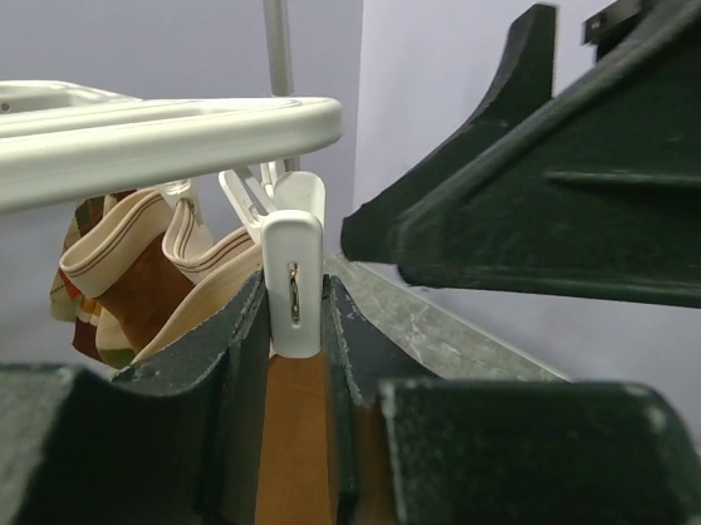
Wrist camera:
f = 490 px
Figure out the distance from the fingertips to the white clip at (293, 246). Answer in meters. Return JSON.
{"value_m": 0.03}
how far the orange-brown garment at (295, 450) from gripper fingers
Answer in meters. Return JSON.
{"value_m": 0.12}
